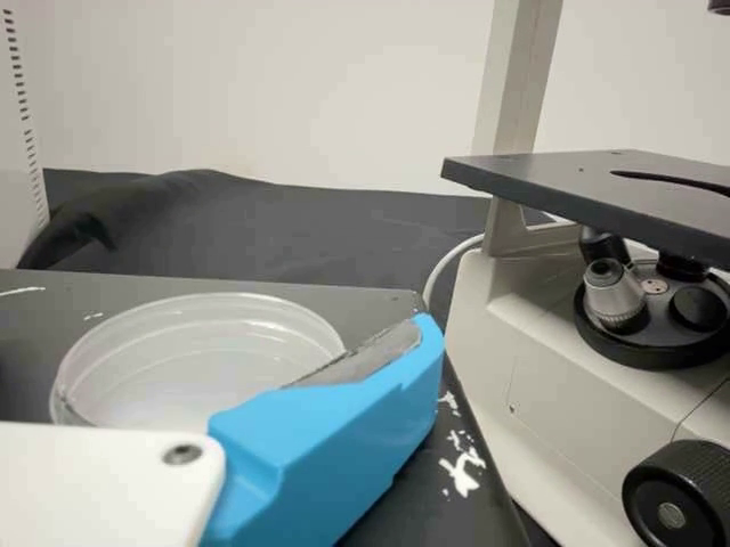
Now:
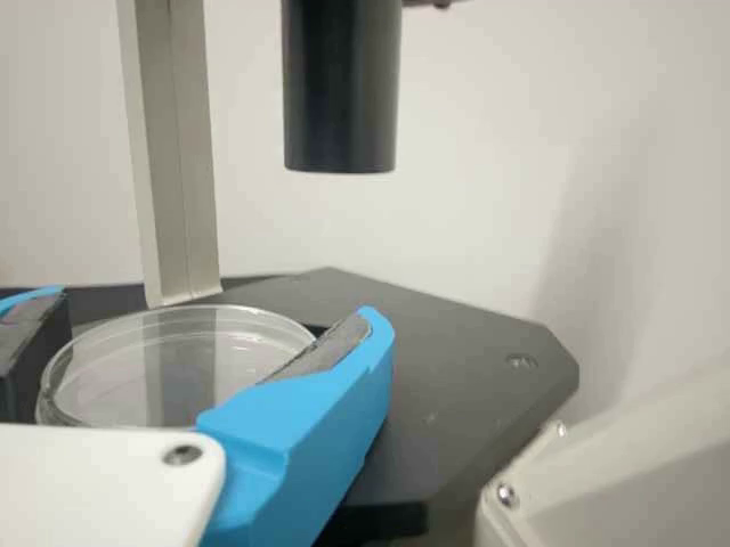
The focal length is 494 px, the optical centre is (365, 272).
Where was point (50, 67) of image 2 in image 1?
out of view
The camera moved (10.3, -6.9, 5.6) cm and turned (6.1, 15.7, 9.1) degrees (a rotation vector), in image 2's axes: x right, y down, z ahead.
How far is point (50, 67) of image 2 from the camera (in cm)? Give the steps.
In image 1: out of view, so can't triangulate
Estimated depth ≈ 79.6 cm
